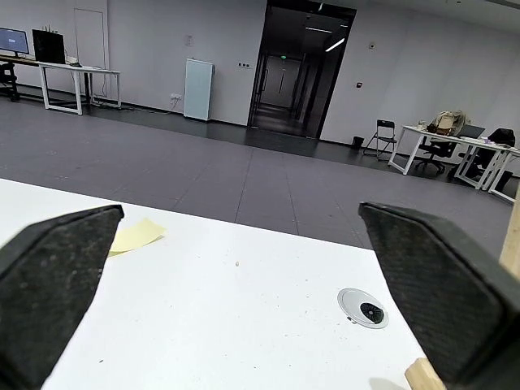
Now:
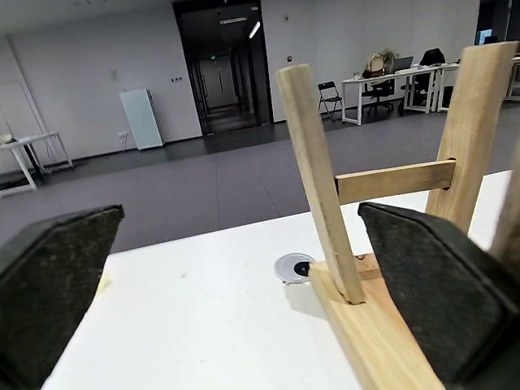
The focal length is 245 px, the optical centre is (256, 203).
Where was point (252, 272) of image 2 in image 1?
[310, 292]
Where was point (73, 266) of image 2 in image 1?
on the gripper
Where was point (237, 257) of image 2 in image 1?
[293, 268]
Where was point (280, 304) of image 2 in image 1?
[346, 345]
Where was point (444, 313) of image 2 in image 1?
on the gripper
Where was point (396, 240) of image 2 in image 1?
on the gripper
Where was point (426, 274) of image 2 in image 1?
on the gripper
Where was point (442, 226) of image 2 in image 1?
on the gripper
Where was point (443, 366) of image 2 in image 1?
on the gripper
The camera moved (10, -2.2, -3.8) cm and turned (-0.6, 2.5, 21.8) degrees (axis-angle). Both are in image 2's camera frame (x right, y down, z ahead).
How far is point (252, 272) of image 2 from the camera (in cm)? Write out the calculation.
Match in image 1: (310, 292)
Lens distortion: small
Corrected for the turn = (310, 292) rotated by (0.6, -2.5, -21.8) degrees = (327, 264)
Shift in x = 327 − 252 = 75 px
Pixels from centre = 327 − 256 = 71 px
Depth = (focal length × move right − pixels from centre × move ahead) ÷ shift = (245 × 10 − 71 × (-3.8)) ÷ 75 = (2450 − (-269.8)) ÷ 75 = 2719.8 ÷ 75 = 36.3 cm
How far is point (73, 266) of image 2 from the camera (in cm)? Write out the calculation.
Match in image 1: it moves with the camera, so can't triangulate
Estimated depth ≈ 7.2 cm
